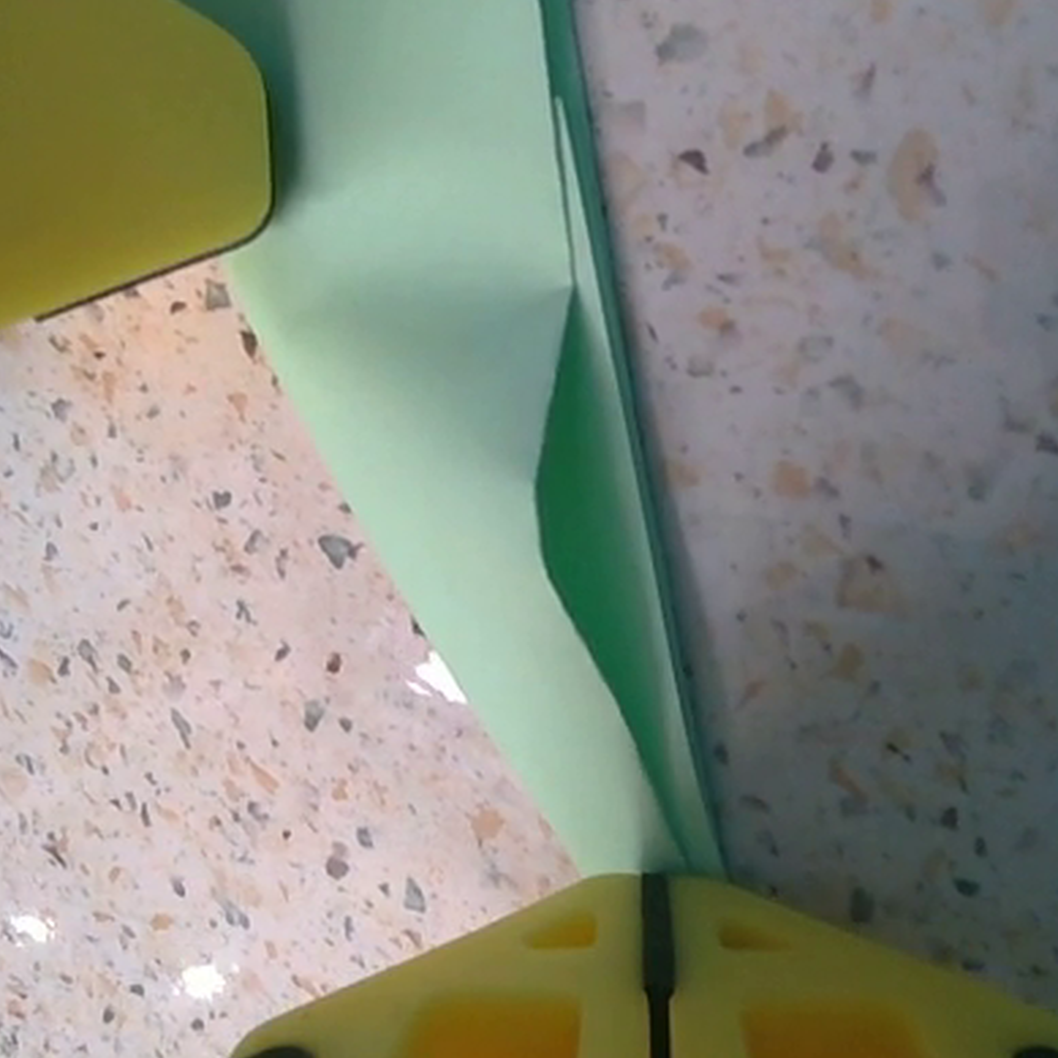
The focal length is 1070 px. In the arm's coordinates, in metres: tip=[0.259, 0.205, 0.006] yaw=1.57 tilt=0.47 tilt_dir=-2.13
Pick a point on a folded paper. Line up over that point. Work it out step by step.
Folded paper: at (466, 395)
Going straight down, the gripper lands at: (672, 922)
Offset right in the picture ≈ -0.018 m
Offset up in the picture ≈ 0.046 m
Picture right, in the arm's axes = (cos(yaw), sin(yaw)) = (cos(1.57), sin(1.57)) = (0.001, 1.000)
Picture up, in the arm's axes = (-sin(yaw), cos(yaw)) = (-1.000, 0.001)
Move = offset right * picture right + offset up * picture up = -0.018 * (0.001, 1.000) + 0.046 * (-1.000, 0.001) = (-0.046, -0.018) m
Goal = tip + move = (0.259, 0.205) + (-0.046, -0.018) = (0.213, 0.187) m
Length of the move = sqrt((-0.046)^2 + (-0.018)^2) = 0.049 m
Already lined up (within 0.02 m)? 0.049 >= 0.02, so no
